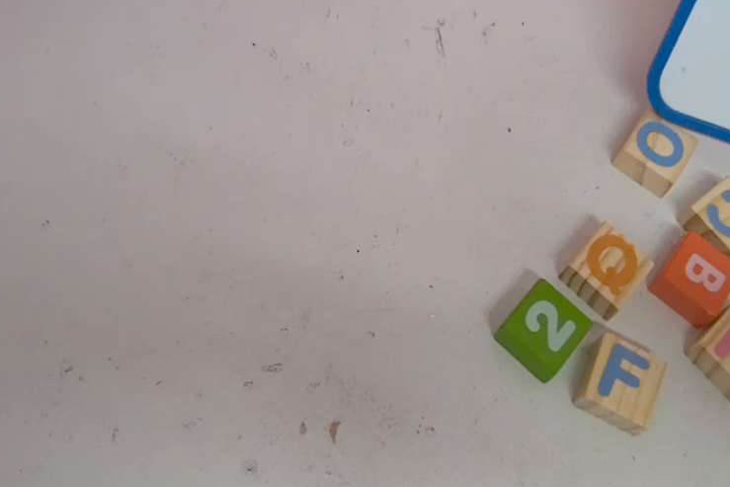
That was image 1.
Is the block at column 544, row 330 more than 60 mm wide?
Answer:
no
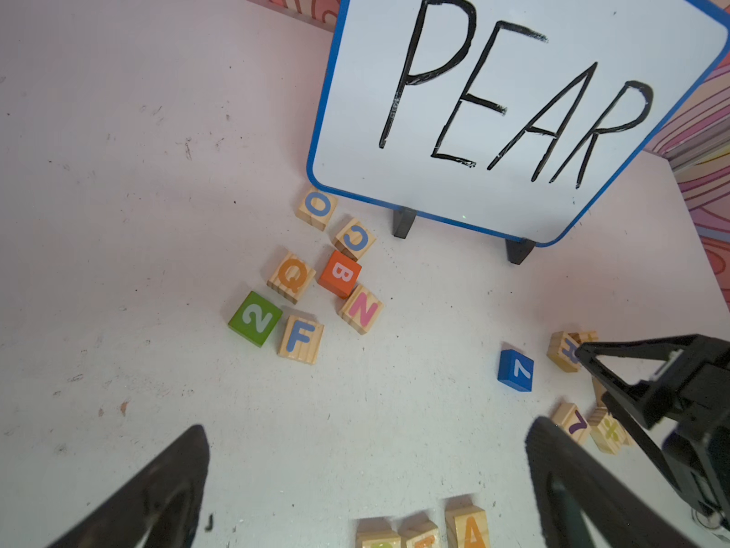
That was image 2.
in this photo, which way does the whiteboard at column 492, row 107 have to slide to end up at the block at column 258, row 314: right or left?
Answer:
left
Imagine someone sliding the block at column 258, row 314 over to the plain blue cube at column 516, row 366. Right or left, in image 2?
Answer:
right
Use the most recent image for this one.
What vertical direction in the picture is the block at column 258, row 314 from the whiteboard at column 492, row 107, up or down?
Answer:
down
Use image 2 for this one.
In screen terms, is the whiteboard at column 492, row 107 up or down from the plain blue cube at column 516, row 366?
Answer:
up
